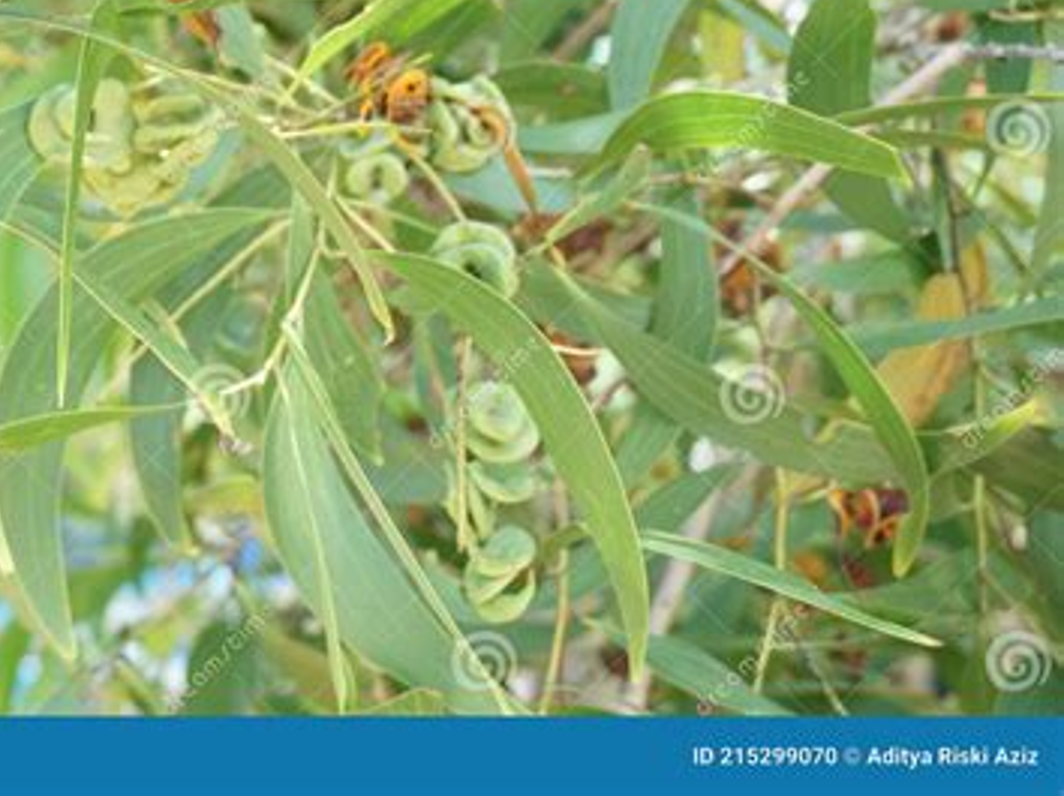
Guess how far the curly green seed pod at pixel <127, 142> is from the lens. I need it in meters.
Roughly 1.013 m from the viewpoint.

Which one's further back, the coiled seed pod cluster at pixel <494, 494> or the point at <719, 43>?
Looks like the point at <719, 43>.

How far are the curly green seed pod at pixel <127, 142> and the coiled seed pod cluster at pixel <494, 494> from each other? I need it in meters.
0.169 m or so.

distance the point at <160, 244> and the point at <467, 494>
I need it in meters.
They're about 0.147 m apart.

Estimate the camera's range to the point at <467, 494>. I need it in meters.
About 1.034 m from the camera.

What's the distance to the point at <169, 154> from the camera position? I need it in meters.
Roughly 1.010 m.

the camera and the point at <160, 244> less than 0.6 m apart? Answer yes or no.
No

